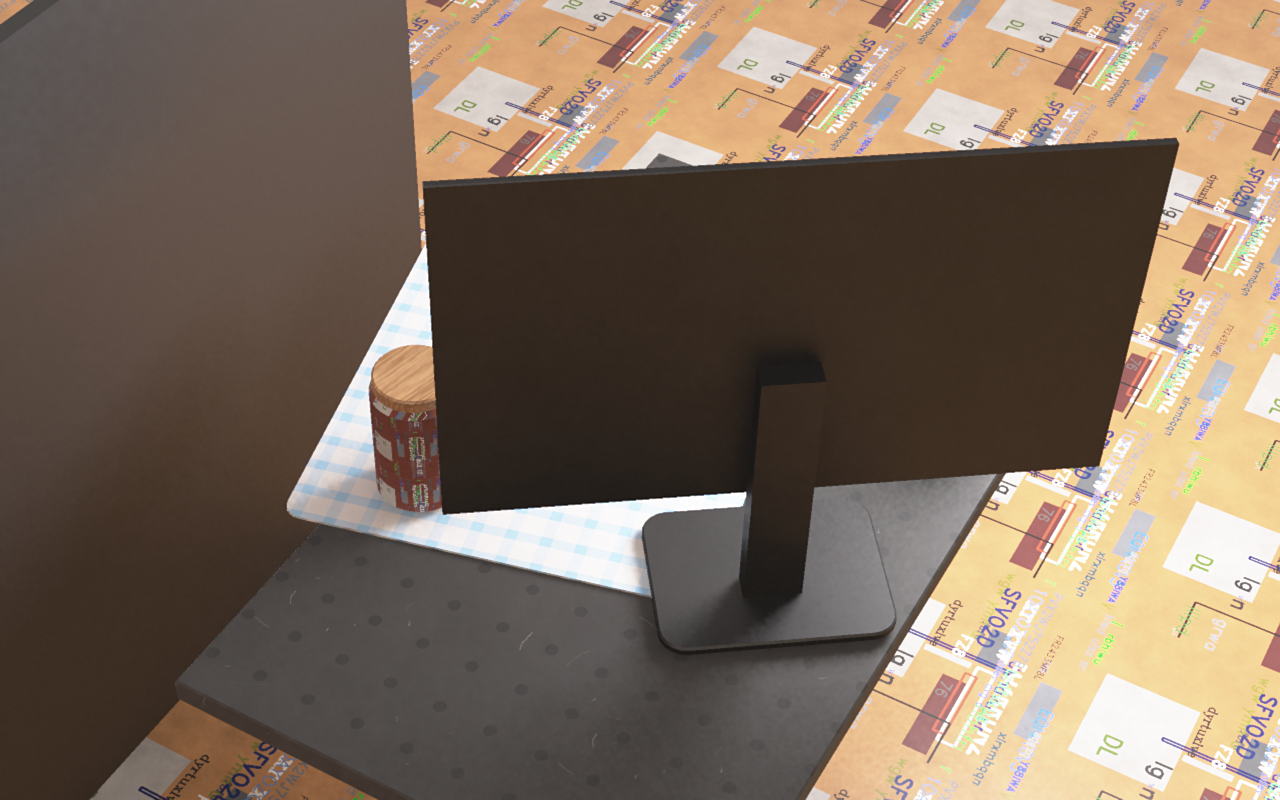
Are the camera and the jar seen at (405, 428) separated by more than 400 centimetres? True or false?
False.
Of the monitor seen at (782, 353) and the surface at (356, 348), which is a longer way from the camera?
The surface at (356, 348).
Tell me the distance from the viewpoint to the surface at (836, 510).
Approx. 206 centimetres.
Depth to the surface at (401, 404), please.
Approx. 196 centimetres.
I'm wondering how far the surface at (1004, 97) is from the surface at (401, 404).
Approx. 191 centimetres.
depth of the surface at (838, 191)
Approx. 169 centimetres.
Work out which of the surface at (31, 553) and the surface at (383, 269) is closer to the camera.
The surface at (31, 553).
